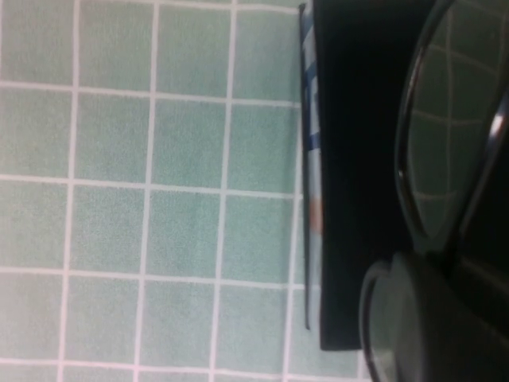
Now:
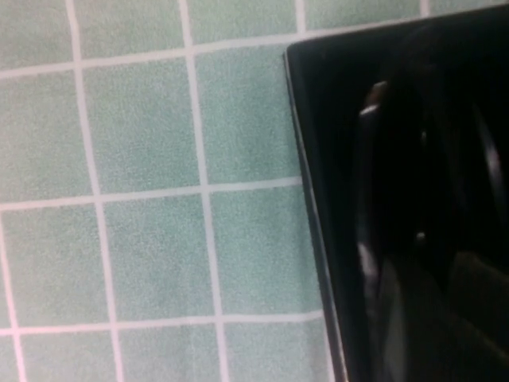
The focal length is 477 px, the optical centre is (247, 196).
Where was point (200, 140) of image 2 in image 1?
[232, 66]
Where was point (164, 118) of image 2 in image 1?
[210, 47]
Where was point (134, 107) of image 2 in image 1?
[191, 35]
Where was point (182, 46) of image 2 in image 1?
[232, 1]
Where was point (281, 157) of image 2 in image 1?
[285, 86]
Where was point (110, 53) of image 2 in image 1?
out of view
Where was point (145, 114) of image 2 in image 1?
[198, 42]
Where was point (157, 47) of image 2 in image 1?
out of view
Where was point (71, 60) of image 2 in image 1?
out of view
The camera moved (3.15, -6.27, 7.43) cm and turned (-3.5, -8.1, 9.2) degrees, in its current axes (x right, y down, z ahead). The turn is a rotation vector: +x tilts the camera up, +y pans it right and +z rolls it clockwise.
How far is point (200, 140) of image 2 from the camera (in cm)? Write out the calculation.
Same point in image 1: (232, 66)
Lens distortion: small
Without the rotation = (232, 66) rotated by (3.5, 8.1, -9.2) degrees = (276, 33)
Disparity in y = 33 - 140 = -107 px
Pixels from centre = 33 - 196 = -163 px
Depth = (focal length × move down - pixels from centre × move ahead) / disparity = (477 × (-6.27) - (-163) × 7.43) / (-107) = (-2990.79 - (-1211.09)) / (-107) = -1779.7 / (-107) = 16.6 cm
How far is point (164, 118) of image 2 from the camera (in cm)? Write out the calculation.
Same point in image 1: (210, 47)
Lens distortion: small
Without the rotation = (210, 47) rotated by (3.5, 8.1, -9.2) degrees = (251, 18)
Disparity in y = 18 - 118 = -100 px
Pixels from centre = 18 - 196 = -178 px
Depth = (focal length × move down - pixels from centre × move ahead) / disparity = (477 × (-6.27) - (-178) × 7.43) / (-100) = (-2990.79 - (-1322.54)) / (-100) = -1668.25 / (-100) = 16.7 cm
